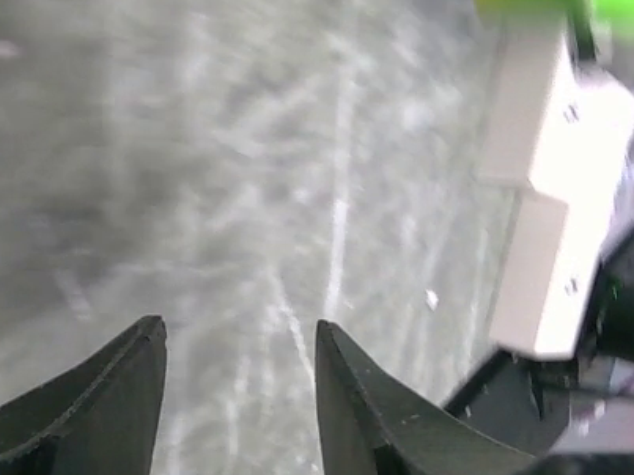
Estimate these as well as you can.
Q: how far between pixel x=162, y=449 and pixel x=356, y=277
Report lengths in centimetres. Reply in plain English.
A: That's roughly 12 cm.
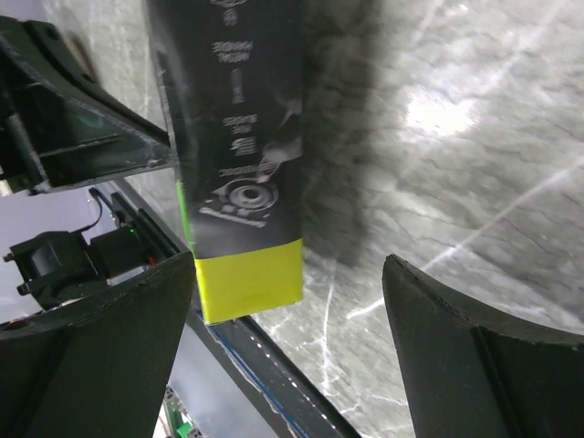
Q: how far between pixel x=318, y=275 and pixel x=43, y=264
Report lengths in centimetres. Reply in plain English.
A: That's roughly 35 cm.
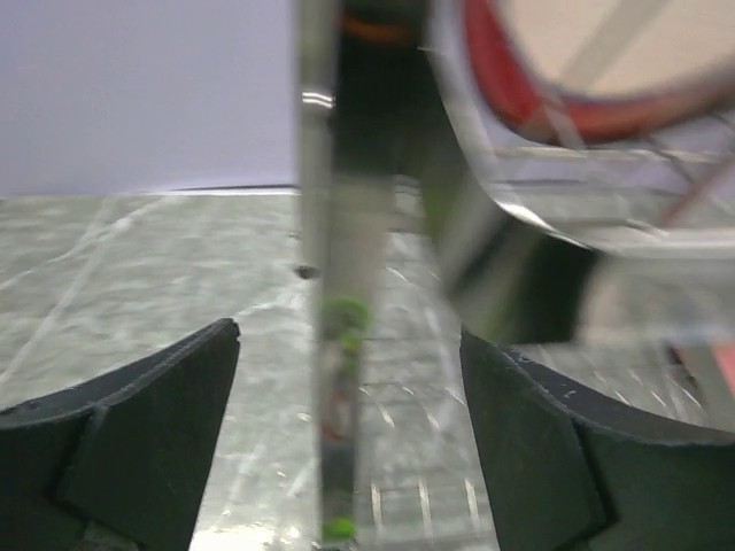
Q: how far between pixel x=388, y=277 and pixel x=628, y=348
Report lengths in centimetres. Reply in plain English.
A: That's roughly 27 cm.
